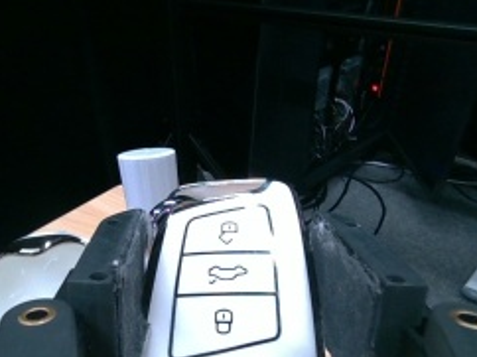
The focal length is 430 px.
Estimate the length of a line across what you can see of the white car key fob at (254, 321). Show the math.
Actual size ≈ 3.5 cm
Endpoints: (148, 321), (314, 321)
Size in pixels = 314 − 148 = 166 px
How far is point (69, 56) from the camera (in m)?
1.04
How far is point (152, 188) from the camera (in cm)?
14.6
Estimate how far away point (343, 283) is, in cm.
8.5
